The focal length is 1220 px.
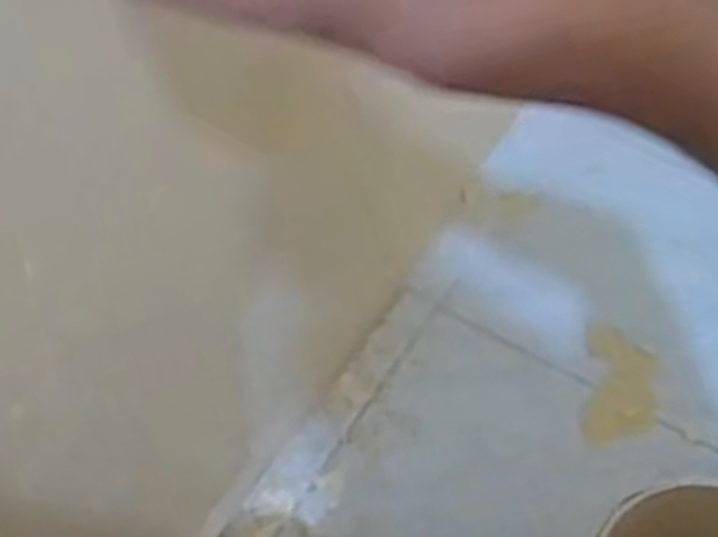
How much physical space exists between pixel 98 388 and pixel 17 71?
24.8cm

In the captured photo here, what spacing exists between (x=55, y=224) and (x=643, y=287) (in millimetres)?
695

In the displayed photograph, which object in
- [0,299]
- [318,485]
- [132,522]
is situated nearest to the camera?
[0,299]

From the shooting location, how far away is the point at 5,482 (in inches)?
26.35

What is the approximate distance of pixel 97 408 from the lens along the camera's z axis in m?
0.727

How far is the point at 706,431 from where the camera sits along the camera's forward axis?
1.110m

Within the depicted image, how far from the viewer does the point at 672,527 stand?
37.62 inches

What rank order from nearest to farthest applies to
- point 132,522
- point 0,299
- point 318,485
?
point 0,299 → point 132,522 → point 318,485

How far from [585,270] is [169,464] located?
0.486 metres

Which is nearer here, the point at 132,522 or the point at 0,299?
the point at 0,299

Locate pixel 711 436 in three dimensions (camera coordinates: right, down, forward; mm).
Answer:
(322, 153, 1108)

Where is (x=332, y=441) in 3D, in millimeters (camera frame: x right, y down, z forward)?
(-24, 157, 1124)

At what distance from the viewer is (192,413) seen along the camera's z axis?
34.48 inches

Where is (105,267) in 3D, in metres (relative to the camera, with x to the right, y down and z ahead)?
(-0.138, -0.001, 0.673)

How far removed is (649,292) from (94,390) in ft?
2.027

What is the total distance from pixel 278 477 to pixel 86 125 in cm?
56.7

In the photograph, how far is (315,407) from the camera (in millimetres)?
1133

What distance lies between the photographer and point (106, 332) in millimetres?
701

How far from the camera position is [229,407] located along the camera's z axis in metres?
0.951

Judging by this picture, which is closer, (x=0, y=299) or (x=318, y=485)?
(x=0, y=299)

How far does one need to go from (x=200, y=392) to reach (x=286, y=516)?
241 millimetres

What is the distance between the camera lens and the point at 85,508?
2.521ft
